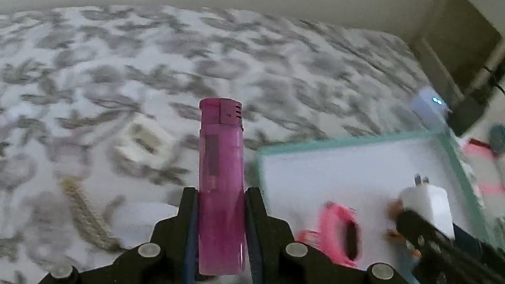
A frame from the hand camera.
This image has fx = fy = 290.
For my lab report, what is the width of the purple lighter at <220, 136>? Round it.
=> 0.02m.
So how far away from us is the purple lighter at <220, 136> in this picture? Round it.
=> 0.13m.
